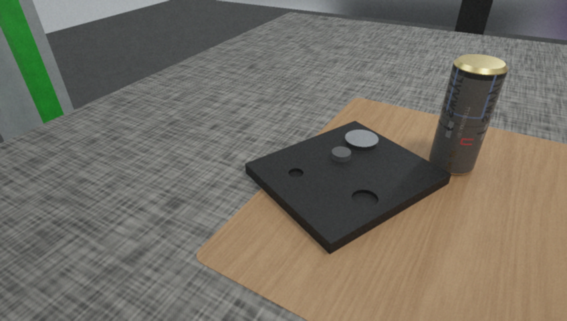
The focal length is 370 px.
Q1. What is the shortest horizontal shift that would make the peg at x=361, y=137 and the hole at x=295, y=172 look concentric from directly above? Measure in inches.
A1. 4 inches.

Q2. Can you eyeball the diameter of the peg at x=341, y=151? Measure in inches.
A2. 1 inch.

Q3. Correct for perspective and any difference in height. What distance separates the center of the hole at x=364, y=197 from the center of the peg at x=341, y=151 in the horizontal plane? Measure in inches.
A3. 3 inches.

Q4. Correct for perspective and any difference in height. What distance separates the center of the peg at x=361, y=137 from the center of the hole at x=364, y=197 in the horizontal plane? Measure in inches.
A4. 4 inches.

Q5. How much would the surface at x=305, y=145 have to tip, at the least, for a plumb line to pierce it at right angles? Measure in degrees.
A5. 0 deg.

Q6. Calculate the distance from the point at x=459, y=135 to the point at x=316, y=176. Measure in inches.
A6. 7 inches.

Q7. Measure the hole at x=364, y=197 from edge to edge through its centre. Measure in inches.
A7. 1 inch.

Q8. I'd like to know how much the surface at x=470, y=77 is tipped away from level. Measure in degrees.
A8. 90 deg.

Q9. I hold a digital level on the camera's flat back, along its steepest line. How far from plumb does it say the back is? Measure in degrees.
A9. 35 deg.

